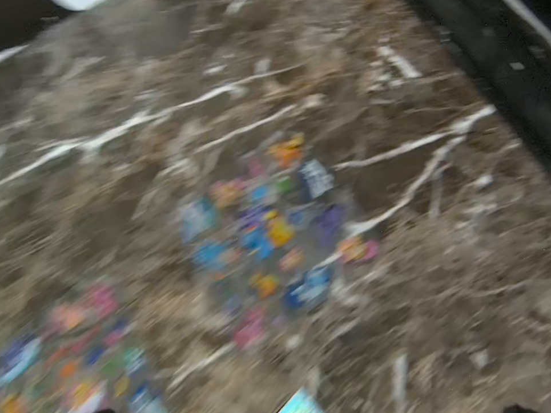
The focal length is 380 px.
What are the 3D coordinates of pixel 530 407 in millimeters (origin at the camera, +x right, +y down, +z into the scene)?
(141, 103, 199)

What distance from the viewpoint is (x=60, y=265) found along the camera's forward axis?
0.300 metres

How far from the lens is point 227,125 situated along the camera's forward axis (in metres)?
0.304

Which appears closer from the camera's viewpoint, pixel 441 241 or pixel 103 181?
pixel 441 241

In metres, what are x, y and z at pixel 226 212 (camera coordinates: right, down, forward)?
(-0.033, 0.004, 0.281)

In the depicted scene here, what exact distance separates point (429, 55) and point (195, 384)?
0.272 metres

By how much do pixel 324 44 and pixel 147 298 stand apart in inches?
8.79

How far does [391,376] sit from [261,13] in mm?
283

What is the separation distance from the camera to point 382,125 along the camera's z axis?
0.894ft

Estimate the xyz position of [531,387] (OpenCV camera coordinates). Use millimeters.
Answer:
(143, 94, 202)

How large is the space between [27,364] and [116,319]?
0.225ft

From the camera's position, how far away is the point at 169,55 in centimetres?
34.1

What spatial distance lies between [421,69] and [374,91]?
0.038 m

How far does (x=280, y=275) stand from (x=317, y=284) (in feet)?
0.083

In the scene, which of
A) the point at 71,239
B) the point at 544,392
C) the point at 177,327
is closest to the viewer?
the point at 544,392

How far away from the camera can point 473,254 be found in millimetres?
230

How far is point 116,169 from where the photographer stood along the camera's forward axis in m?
0.316

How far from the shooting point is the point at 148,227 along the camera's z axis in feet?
0.960

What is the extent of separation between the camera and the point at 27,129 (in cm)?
35.1

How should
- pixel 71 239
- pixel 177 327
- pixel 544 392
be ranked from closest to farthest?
pixel 544 392 < pixel 177 327 < pixel 71 239

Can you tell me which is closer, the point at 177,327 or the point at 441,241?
the point at 441,241

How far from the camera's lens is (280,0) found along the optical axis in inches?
13.04
